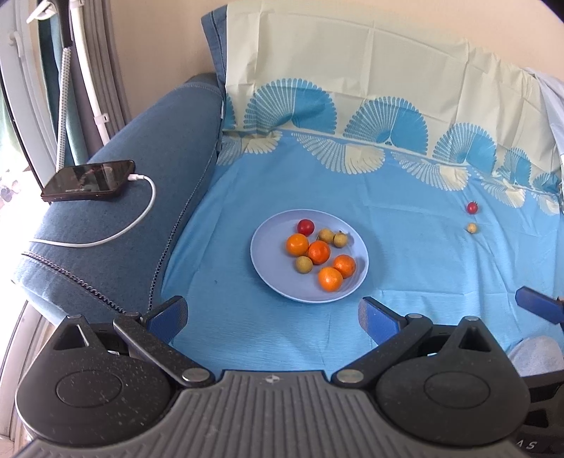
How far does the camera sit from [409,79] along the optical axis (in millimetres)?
562

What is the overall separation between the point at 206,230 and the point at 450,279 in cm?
46.2

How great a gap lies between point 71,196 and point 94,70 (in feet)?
2.199

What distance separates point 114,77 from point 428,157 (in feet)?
3.674

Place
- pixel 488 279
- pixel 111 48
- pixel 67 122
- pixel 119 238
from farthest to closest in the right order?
1. pixel 111 48
2. pixel 67 122
3. pixel 488 279
4. pixel 119 238

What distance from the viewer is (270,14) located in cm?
49.7

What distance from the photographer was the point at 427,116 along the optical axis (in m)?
0.617

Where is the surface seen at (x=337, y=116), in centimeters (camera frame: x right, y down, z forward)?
(16.9, -32.5, 65.0)

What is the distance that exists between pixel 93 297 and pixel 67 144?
26.86 inches

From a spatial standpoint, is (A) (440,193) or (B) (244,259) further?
(A) (440,193)

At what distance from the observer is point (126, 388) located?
0.049m

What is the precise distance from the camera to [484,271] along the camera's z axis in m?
0.413

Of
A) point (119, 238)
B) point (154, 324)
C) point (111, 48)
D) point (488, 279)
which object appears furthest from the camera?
point (111, 48)

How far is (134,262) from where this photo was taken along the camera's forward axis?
29.7 centimetres

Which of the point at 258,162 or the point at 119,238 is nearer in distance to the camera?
the point at 119,238

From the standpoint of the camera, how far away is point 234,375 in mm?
60

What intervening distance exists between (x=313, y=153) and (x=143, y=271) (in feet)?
1.572

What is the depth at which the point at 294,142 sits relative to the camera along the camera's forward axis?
0.643 metres

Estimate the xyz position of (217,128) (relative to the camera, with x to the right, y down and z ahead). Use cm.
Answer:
(-14.5, -27.1, 61.2)

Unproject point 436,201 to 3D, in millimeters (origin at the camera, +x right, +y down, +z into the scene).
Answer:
(397, -84, 553)

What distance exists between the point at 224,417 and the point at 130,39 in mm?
1086

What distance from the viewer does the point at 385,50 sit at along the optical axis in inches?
20.62
